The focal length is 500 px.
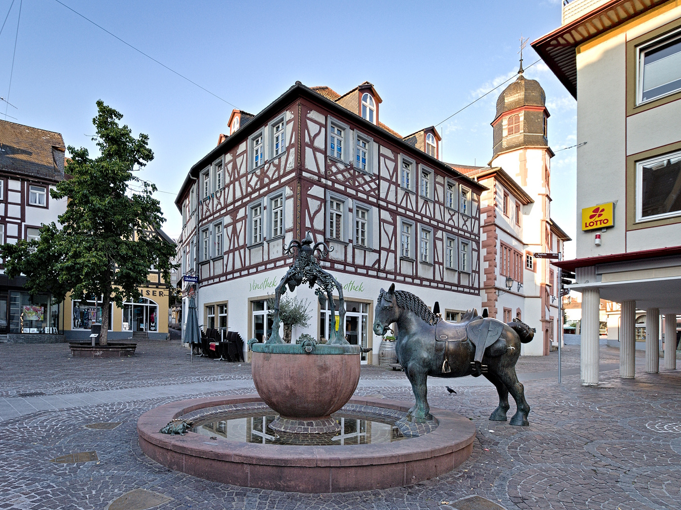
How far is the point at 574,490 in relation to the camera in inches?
180

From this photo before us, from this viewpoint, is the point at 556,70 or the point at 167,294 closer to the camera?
the point at 556,70

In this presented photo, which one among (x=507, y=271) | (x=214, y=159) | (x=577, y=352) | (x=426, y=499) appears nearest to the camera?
(x=426, y=499)

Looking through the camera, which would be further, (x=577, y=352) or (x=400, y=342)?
(x=577, y=352)

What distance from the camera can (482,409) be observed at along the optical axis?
9.00 m

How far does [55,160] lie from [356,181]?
86.0 ft

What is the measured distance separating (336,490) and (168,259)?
2134 centimetres

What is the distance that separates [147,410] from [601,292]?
1252 centimetres

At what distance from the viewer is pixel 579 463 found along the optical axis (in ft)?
17.9

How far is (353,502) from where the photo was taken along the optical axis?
4.15 metres

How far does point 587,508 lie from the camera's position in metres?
4.13

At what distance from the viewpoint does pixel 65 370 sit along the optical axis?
1500 cm

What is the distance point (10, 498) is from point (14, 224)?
110 ft

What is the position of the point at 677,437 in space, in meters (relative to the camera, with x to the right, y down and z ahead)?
(4.76, 2.58, 7.02)

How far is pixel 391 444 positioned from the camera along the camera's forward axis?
4797 mm

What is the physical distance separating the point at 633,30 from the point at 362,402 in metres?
12.3

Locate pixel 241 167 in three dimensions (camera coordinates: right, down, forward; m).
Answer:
(-4.47, -3.94, 22.53)

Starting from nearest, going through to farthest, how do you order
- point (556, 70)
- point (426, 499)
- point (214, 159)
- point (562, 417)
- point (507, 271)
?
point (426, 499), point (562, 417), point (556, 70), point (214, 159), point (507, 271)

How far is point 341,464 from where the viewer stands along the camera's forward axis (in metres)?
4.31

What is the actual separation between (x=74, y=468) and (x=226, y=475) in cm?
171

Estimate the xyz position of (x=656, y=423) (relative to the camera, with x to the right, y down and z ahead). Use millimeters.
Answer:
(5132, 2732, 8078)

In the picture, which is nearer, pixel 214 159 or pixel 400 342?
pixel 400 342

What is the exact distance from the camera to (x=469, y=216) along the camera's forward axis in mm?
28246
